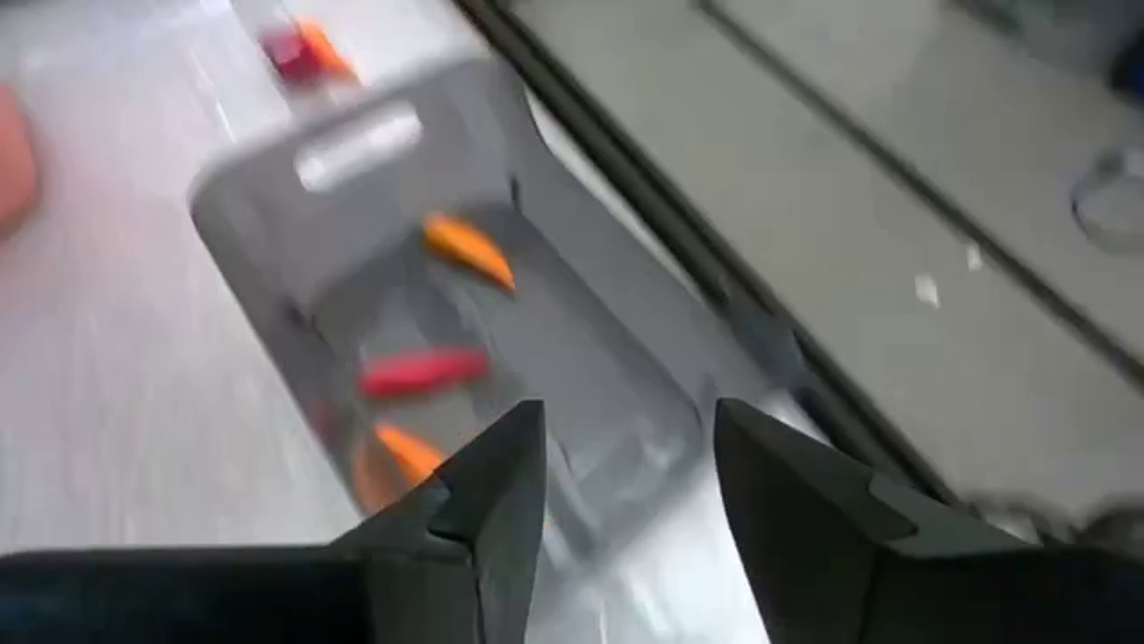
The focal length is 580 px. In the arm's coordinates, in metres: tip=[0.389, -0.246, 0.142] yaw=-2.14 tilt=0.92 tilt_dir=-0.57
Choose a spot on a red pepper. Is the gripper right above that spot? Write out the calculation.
Red pepper: pixel (412, 374)
Going straight down, the gripper lands at: (596, 558)
Gap right in the picture ~ -0.081 m
Gap up in the picture ~ 0.074 m
Picture right, in the arm's axes = (cos(yaw), sin(yaw)) = (cos(-2.14), sin(-2.14)) = (-0.539, -0.842)
Picture up, in the arm's axes = (-sin(yaw), cos(yaw)) = (0.842, -0.539)
Move = gap right * picture right + gap up * picture up = -0.081 * (-0.539, -0.842) + 0.074 * (0.842, -0.539) = (0.106, 0.028) m
Target = tip + move = (0.389, -0.246) + (0.106, 0.028) = (0.495, -0.218) m
Distance to move = sqrt(0.106**2 + 0.028**2) = 0.110 m
Lined up (within 0.02 m)? 0.110 >= 0.02, so no
